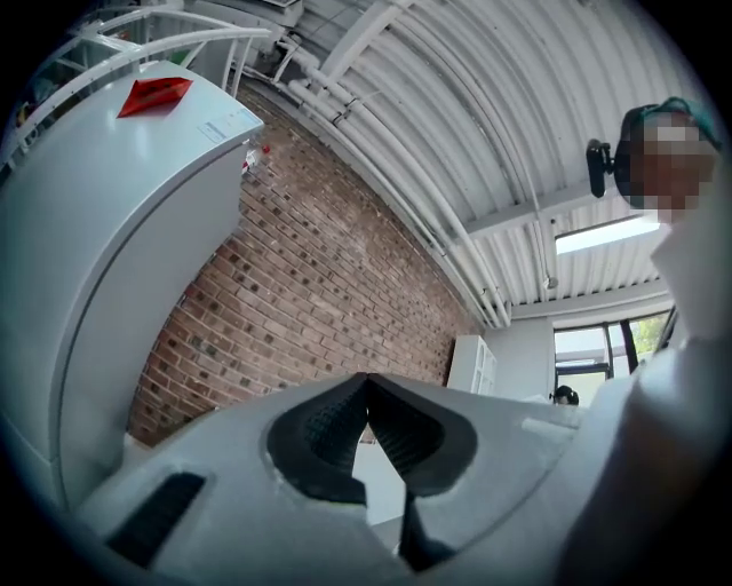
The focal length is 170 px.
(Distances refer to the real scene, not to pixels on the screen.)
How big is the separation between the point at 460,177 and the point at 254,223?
1.714 meters

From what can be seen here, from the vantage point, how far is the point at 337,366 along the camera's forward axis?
94.7 cm

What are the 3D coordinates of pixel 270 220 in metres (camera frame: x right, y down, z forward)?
(-0.512, -0.377, 0.832)

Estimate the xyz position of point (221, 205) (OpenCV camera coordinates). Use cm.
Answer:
(-44.2, -25.9, 40.8)

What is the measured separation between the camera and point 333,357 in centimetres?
94.1

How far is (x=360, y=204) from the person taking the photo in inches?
50.03

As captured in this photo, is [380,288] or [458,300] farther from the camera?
[458,300]

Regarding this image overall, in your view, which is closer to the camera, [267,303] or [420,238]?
[267,303]

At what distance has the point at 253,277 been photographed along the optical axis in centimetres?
74.7

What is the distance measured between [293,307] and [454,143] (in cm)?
176.3

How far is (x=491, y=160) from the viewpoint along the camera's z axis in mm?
1077

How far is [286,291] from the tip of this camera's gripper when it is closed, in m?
0.839

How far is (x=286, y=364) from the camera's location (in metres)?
0.779

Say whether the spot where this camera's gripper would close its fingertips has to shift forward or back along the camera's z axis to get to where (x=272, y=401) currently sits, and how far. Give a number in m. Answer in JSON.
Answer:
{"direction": "back", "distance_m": 0.043}

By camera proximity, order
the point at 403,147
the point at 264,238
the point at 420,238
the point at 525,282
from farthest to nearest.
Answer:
the point at 525,282
the point at 420,238
the point at 403,147
the point at 264,238

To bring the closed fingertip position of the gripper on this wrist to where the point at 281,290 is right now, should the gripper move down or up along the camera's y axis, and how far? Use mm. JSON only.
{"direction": "up", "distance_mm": 50}

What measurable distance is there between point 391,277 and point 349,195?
0.718m

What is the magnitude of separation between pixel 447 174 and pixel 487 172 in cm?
37.0

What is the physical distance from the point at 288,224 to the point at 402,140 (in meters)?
1.256

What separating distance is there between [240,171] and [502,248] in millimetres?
2443

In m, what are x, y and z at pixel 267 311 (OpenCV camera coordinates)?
(-0.473, 0.109, 0.767)

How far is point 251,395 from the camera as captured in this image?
2.112ft

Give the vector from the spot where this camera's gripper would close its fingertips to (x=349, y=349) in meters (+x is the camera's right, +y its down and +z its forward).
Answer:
(-0.101, 0.313, 0.902)

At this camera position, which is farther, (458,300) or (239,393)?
(458,300)

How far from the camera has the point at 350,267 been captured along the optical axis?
1.114 metres

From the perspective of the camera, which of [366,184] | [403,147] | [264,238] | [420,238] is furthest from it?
[420,238]

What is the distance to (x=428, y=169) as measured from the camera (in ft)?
4.521
